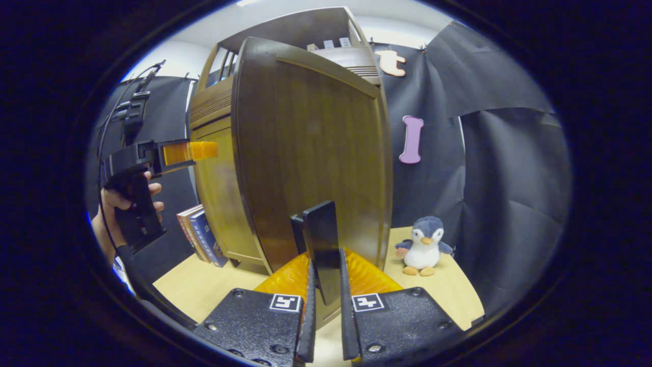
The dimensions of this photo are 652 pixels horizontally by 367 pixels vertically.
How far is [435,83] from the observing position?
67.4 cm

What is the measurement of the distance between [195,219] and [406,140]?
3.515 feet

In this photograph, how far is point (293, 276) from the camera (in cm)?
9.4

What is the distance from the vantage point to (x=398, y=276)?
0.440 metres

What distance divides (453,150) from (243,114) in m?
1.029

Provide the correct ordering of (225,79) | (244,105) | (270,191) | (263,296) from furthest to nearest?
(225,79)
(270,191)
(244,105)
(263,296)

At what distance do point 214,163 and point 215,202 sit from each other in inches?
5.32

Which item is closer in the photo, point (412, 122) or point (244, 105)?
point (244, 105)

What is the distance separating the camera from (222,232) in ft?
1.440

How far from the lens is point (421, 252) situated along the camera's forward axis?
0.414 metres

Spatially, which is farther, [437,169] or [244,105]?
[437,169]

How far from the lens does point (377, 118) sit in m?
0.278

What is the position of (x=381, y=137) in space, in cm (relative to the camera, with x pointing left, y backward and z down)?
(-10.0, -29.4, -10.4)

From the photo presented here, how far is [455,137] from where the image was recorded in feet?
2.344

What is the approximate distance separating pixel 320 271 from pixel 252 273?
0.550 meters

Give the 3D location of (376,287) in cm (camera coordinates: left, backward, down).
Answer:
(-2.8, -7.6, 6.8)

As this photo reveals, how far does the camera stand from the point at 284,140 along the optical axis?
141 millimetres

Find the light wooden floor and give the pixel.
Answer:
(448, 286)

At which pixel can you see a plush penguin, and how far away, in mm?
(423, 245), 405 mm
